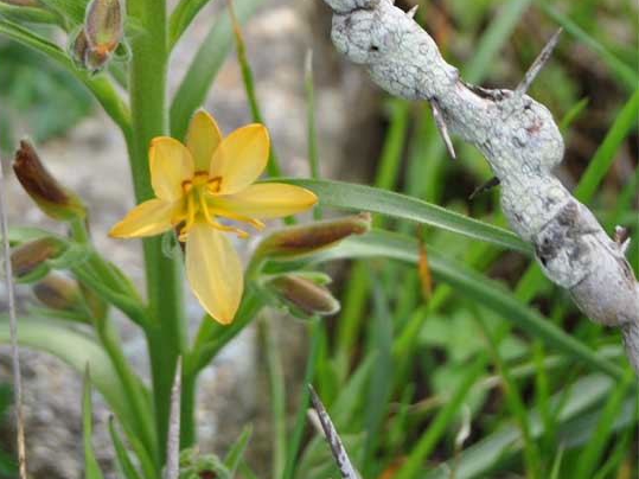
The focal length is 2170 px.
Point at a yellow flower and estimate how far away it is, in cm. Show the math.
Location: (210, 202)
Edge pixels: (210, 315), (212, 117)
Span in pixels = √((212 - 210)² + (315 - 117)²) = 198 px
True span ≈ 2.6 cm
Distance = focal length × true span / span in pixels = 2170 × 2.6 / 198 = 28.5 cm
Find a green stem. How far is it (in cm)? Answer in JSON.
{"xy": [146, 55], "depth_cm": 29.8}
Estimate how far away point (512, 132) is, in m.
0.284
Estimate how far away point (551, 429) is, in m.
0.345
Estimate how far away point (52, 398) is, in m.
0.372
